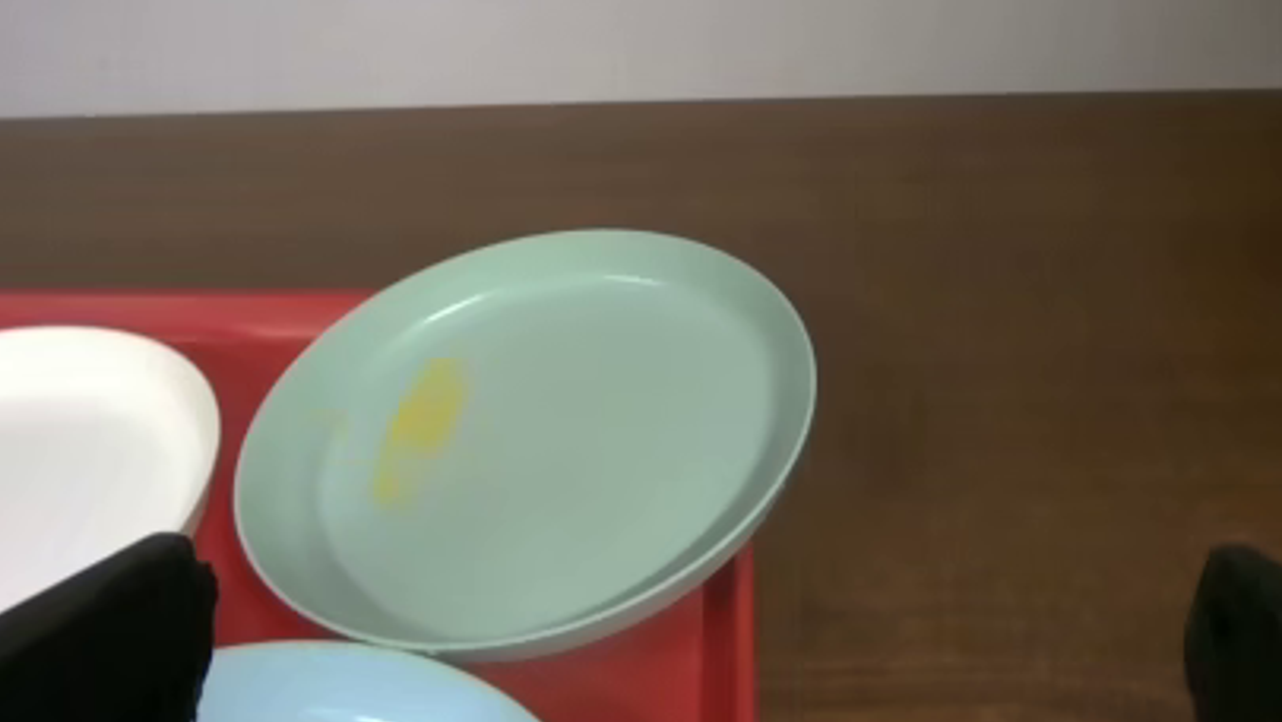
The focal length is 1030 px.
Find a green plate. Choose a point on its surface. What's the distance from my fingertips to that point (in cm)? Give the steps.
Where the fingertips would meet: at (691, 591), depth ≈ 9.5 cm
Green plate: at (523, 441), depth ≈ 34.9 cm
Forward = object depth - fingertip depth = 34.9 - 9.5 = 25.4 cm
Right of the fingertips ≈ -5.7 cm
Down from the fingertips ≈ 4.2 cm
Distance = √(forward² + right² + down²) = √(25.4² + (-5.7)² + 4.2²) = 26.4 cm
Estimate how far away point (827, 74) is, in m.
0.630
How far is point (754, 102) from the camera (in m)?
0.629
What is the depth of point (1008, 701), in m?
0.270
